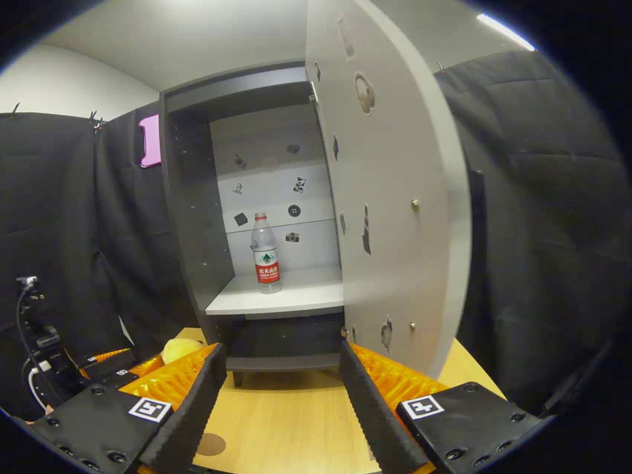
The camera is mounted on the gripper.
Question: How much greater is the camera distance to the spot at (x=243, y=169) than to the spot at (x=208, y=241)? Answer in mm. No need to be exact.
Answer: 109 millimeters

Question: Please tell me whether the spot at (x=125, y=118) or the spot at (x=468, y=325) is farther from the camera.
Answer: The spot at (x=468, y=325)

Question: Let me know the depth of the spot at (x=135, y=238). Answer in mm. No need to be exact.
Answer: 709 millimeters

